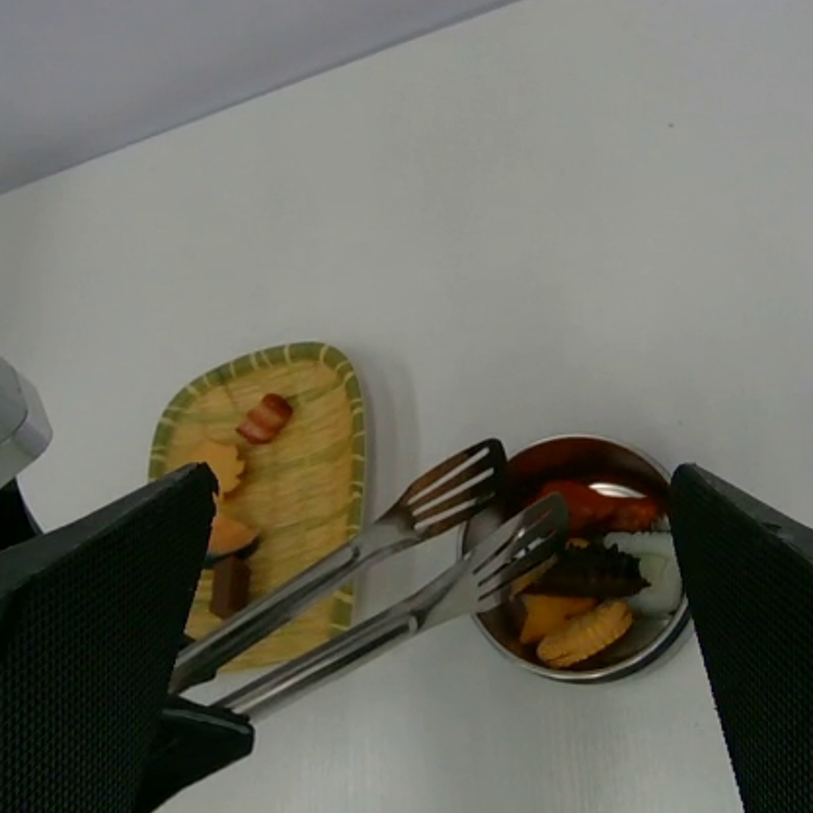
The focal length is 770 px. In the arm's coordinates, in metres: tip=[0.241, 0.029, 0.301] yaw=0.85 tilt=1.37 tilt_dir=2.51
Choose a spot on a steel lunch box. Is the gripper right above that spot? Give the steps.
Steel lunch box: at (595, 671)
Going straight down, the gripper lands at: (647, 644)
Error right in the image: about -0.021 m
Error up in the image: about -0.014 m
Image right, in the arm's axes = (cos(yaw), sin(yaw)) = (cos(0.85), sin(0.85)) = (0.660, 0.751)
Image up, in the arm's axes = (-sin(yaw), cos(yaw)) = (-0.751, 0.660)
Move = error right * image right + error up * image up = -0.021 * (0.660, 0.751) + (-0.014) * (-0.751, 0.660) = (-0.003, -0.025) m
Goal = tip + move = (0.241, 0.029) + (-0.003, -0.025) = (0.238, 0.004) m
Length of the move = sqrt((-0.003)^2 + (-0.025)^2) = 0.025 m
Lined up (within 0.02 m)? 0.025 >= 0.02, so no
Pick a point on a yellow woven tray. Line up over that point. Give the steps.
Yellow woven tray: at (318, 383)
Going straight down, the gripper lands at: (647, 644)
Error right in the image: about -0.201 m
Error up in the image: about 0.179 m
Image right, in the arm's axes = (cos(yaw), sin(yaw)) = (cos(0.85), sin(0.85)) = (0.660, 0.751)
Image up, in the arm's axes = (-sin(yaw), cos(yaw)) = (-0.751, 0.660)
Move = error right * image right + error up * image up = -0.201 * (0.660, 0.751) + 0.179 * (-0.751, 0.660) = (-0.267, -0.033) m
Goal = tip + move = (0.241, 0.029) + (-0.267, -0.033) = (-0.026, -0.004) m
Length of the move = sqrt((-0.267)^2 + (-0.033)^2) = 0.269 m
Already lined up (within 0.02 m)? 0.269 >= 0.02, so no
